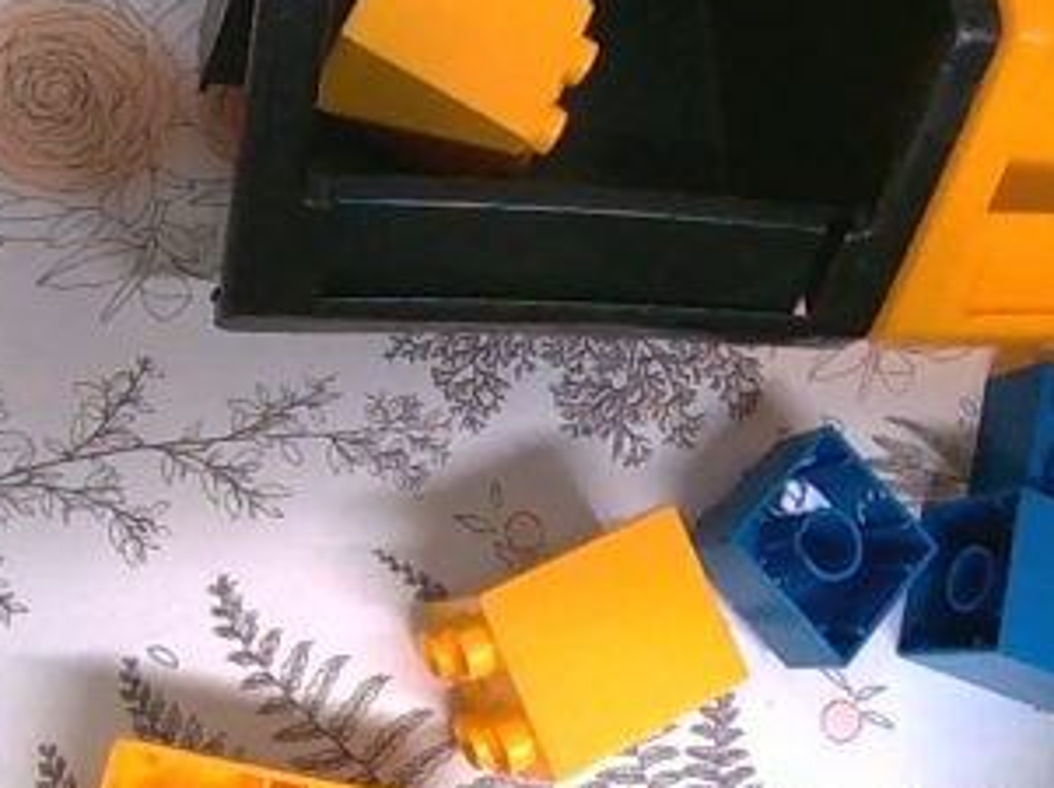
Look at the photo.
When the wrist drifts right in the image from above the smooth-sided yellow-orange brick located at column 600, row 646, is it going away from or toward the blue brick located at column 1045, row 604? toward
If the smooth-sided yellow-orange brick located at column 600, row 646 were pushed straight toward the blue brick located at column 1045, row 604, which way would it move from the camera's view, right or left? right
